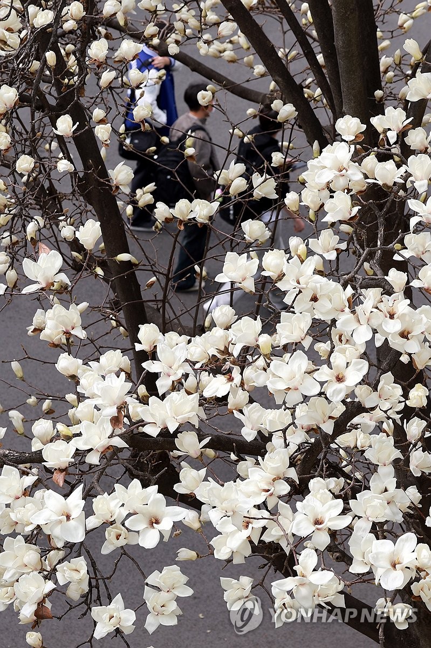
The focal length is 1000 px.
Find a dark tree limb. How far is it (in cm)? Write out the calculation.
Pixel: (103, 211)
Endpoints: (46, 35), (155, 390)
Apparent size = sqrt((155 - 46)^2 + (390 - 35)^2) = 371 px
True size: about 153.7 cm
Distance = focal length * true size / apparent size = 1000 * 153.7 / 371 = 414.3 cm
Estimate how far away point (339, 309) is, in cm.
334.9
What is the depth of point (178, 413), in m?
3.345
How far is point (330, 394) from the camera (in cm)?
328.4
